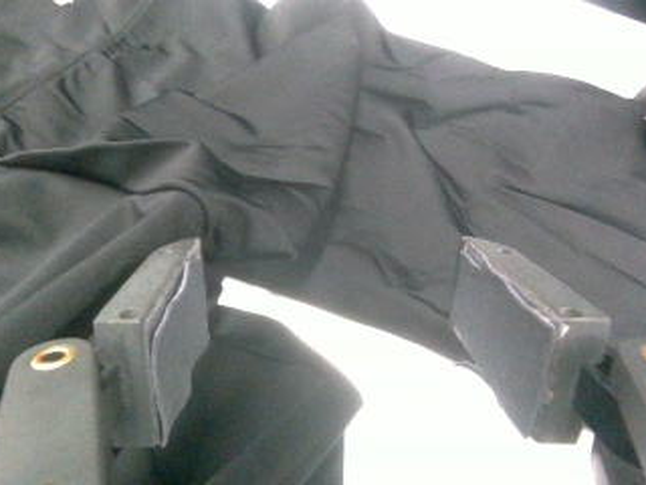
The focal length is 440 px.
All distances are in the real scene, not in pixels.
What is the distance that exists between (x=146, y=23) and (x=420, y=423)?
237 millimetres

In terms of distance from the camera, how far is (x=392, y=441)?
13.7 cm

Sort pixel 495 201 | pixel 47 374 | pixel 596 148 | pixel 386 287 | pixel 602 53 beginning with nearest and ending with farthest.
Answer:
pixel 47 374 → pixel 386 287 → pixel 495 201 → pixel 596 148 → pixel 602 53

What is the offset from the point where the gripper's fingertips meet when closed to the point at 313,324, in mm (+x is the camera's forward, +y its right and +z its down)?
(39, -3, 21)

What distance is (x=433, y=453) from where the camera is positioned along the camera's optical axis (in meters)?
0.137

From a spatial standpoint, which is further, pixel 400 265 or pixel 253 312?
pixel 400 265

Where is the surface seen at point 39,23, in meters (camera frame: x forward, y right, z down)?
(0.208, -0.143, -0.110)

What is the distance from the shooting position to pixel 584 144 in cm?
23.6

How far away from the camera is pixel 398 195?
192 mm

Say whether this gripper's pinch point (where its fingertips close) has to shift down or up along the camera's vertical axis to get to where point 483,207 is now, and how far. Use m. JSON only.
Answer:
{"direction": "up", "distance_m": 0.023}

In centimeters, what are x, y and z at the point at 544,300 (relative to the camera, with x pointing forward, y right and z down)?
(7.4, 3.6, 0.9)

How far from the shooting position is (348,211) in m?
0.179

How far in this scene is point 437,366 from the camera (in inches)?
6.08

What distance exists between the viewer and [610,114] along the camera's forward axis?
251mm

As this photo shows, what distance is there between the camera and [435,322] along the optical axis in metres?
0.164

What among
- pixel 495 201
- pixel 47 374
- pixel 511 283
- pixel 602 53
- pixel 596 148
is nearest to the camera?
pixel 47 374

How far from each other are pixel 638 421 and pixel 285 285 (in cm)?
11.5

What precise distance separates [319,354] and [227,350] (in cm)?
3.1

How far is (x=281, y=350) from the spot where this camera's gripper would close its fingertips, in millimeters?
44

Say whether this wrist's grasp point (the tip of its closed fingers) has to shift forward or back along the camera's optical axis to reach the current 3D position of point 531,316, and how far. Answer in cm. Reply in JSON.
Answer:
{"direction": "back", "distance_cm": 4.1}

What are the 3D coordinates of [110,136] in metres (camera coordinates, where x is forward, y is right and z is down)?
(0.173, -0.088, -0.044)

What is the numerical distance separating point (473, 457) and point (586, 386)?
0.085m

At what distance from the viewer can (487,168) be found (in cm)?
20.9

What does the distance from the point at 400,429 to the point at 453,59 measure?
0.206 m

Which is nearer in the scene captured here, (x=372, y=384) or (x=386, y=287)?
(x=372, y=384)

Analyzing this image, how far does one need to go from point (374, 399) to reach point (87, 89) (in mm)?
180

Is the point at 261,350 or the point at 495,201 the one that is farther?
the point at 495,201
